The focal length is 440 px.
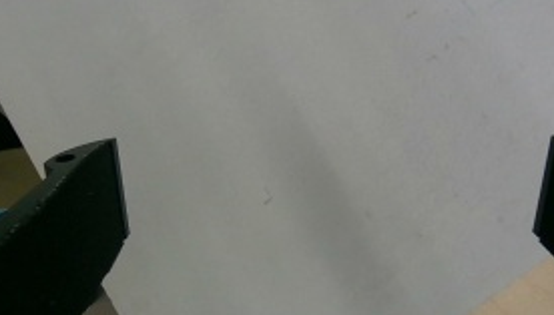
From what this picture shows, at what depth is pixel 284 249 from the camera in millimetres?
234

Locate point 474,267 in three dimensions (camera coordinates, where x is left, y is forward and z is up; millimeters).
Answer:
(-101, 226, -56)

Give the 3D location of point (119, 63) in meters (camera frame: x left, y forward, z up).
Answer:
(0.090, 0.248, 0.054)

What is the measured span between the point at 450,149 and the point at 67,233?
0.658 ft

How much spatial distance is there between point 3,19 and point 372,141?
0.228m

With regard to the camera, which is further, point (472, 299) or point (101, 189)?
point (472, 299)

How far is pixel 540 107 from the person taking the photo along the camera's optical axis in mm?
228

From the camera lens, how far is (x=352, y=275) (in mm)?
230

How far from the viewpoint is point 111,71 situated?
0.248 metres

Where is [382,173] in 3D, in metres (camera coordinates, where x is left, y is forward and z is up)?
(-0.056, 0.232, -0.008)

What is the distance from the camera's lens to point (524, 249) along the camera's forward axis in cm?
22.4

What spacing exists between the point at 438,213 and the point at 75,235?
192mm

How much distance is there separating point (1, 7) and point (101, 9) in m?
0.063

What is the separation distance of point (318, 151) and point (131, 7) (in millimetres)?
137

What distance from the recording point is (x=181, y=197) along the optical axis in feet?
0.786

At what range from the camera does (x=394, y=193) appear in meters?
0.231

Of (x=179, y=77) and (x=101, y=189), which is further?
(x=179, y=77)

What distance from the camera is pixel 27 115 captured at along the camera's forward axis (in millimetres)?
250

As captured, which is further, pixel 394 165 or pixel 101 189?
pixel 394 165

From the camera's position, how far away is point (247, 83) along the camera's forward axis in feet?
0.792

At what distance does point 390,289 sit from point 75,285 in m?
0.181
